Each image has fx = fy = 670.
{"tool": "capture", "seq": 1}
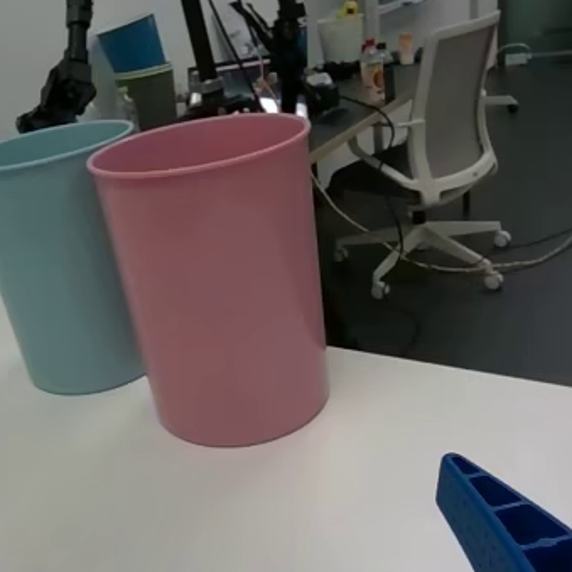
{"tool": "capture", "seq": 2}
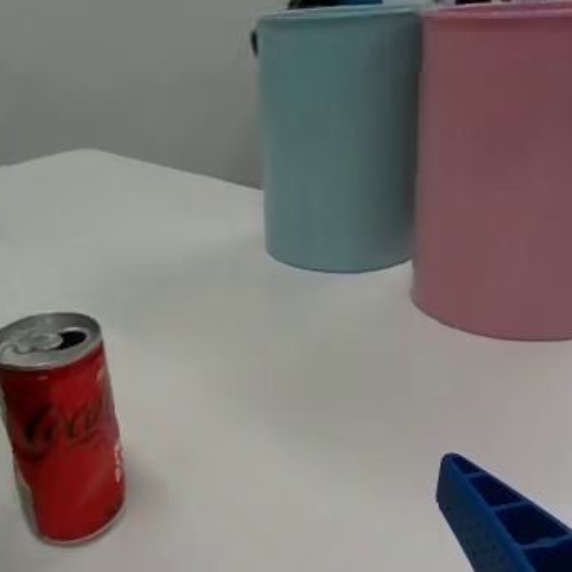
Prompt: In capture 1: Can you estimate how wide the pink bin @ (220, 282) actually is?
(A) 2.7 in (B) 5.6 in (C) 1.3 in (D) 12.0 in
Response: (B) 5.6 in

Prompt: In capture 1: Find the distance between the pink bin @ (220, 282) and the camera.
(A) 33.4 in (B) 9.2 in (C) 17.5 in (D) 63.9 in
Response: (C) 17.5 in

